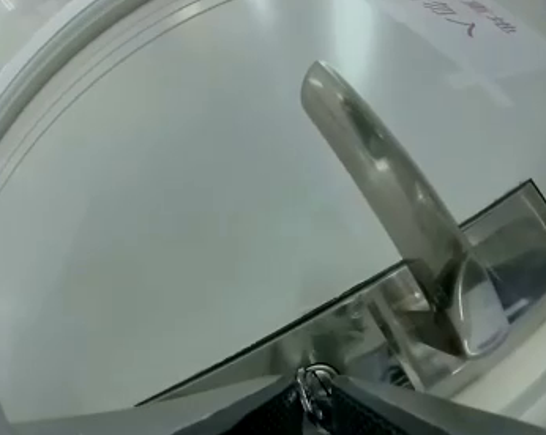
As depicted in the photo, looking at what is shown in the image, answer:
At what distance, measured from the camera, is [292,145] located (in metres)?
0.174

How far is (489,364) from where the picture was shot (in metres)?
0.083

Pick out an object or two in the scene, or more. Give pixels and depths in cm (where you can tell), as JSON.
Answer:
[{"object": "steel plate", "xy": [527, 237], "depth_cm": 10.1}, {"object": "key", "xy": [316, 383]}, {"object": "white door", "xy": [123, 205], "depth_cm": 19.9}]

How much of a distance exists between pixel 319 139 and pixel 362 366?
151 millimetres

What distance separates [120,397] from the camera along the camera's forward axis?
138 mm

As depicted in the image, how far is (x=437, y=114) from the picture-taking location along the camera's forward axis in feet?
0.511

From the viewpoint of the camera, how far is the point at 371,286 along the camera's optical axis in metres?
0.120

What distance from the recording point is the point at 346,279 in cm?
12.9

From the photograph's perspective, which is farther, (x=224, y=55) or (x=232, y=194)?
(x=224, y=55)

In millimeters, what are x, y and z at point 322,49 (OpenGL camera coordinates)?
(42, 165, -212)

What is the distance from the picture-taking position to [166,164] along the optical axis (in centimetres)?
20.2

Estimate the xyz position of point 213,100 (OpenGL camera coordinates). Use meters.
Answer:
(-0.056, 0.109, -0.217)

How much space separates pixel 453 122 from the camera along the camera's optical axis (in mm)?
150

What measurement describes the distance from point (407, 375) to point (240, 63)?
29.2 cm

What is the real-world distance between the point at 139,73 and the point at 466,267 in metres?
0.382

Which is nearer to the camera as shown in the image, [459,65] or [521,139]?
[521,139]

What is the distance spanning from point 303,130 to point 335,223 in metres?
0.079

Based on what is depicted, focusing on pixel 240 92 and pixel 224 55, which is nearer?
pixel 240 92
